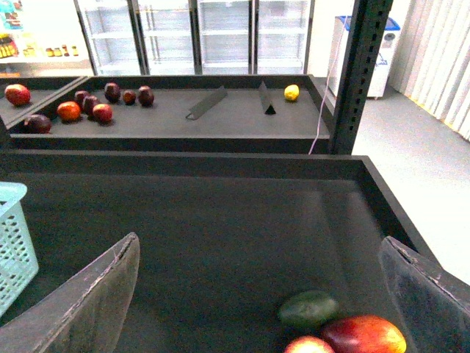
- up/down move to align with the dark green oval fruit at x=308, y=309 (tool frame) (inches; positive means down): 13.6
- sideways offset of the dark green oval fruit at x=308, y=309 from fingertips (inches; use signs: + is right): 4.3
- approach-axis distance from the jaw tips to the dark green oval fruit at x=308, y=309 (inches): 8.9
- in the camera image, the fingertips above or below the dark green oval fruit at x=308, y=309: above
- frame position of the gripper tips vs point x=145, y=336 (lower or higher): higher
